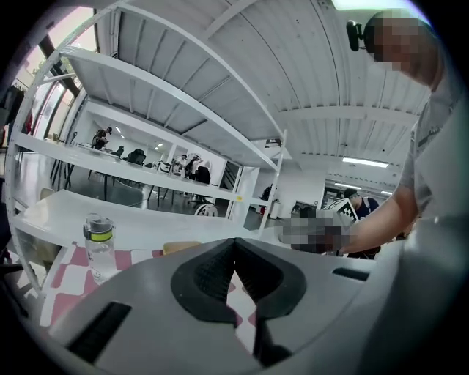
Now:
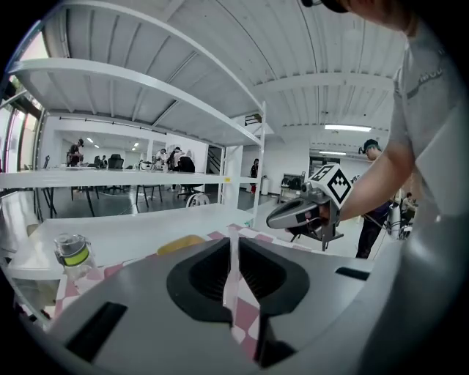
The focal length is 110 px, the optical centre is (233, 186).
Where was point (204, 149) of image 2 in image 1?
[222, 164]
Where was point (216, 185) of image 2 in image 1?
[227, 201]
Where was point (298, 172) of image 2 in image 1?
[311, 201]
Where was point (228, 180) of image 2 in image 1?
[239, 199]
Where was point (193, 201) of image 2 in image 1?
[203, 210]
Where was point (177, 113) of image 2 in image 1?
[205, 129]
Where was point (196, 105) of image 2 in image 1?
[223, 127]
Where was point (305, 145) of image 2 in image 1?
[322, 175]
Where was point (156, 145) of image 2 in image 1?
[178, 150]
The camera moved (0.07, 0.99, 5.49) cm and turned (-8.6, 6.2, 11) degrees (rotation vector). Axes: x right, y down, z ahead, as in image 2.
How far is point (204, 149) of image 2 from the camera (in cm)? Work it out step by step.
In image 1: (222, 164)
Lens distortion: small
Corrected for the turn = (222, 164) rotated by (8.6, -6.2, -11) degrees = (203, 150)
Shift in x = 203 - 204 = -1 px, too small to triangulate
Depth by eye: about 352.2 cm
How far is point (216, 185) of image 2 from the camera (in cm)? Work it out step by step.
In image 1: (227, 201)
Lens distortion: small
Corrected for the turn = (227, 201) rotated by (8.6, -6.2, -11) degrees = (217, 187)
Shift in y = 187 - 185 = 2 px, too small to triangulate
Depth by eye: about 450.2 cm
